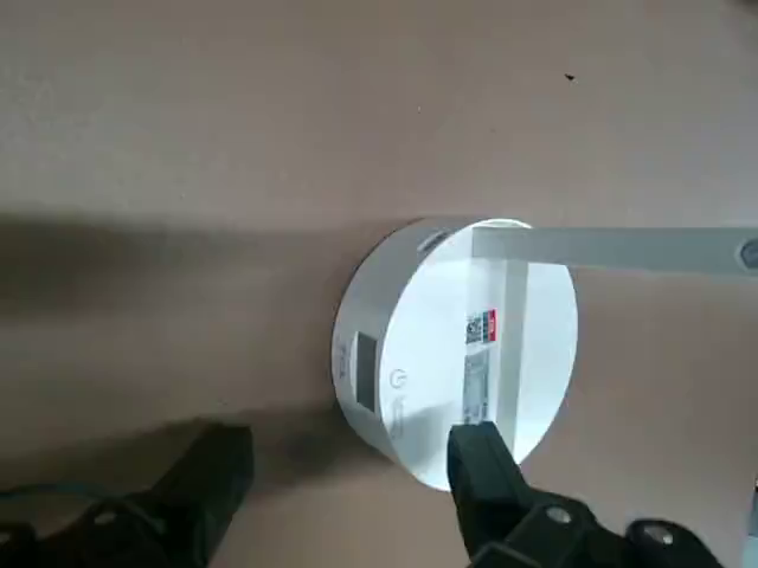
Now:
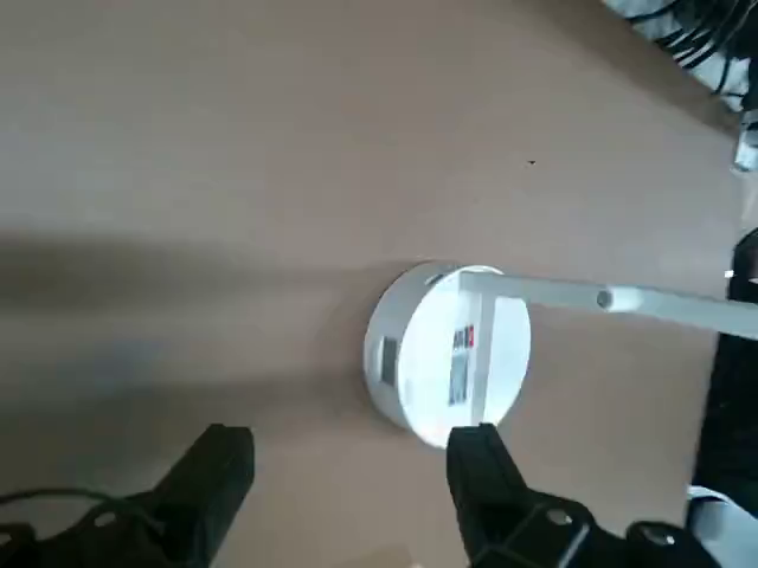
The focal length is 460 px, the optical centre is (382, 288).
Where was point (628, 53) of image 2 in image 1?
out of view
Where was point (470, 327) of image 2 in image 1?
[491, 311]
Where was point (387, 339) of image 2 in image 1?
[363, 336]
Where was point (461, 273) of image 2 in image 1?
[474, 231]
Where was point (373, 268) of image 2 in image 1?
[340, 229]
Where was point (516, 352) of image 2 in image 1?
[559, 344]
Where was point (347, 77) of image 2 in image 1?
out of view
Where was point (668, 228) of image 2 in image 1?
[739, 174]
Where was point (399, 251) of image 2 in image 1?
[380, 204]
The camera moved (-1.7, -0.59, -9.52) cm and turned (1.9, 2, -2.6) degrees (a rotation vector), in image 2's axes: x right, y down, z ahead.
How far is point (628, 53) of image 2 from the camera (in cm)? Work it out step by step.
In image 1: out of view, so can't triangulate
Depth by eye: about 41.3 cm
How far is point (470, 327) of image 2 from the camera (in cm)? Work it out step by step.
In image 1: (491, 311)
Lens distortion: small
With the camera's turn undone = (491, 311) rotated by (-1.9, -2, 2.6) degrees = (473, 331)
Disparity in y = 331 - 327 = 4 px, too small to triangulate
Depth by eye: about 29.9 cm
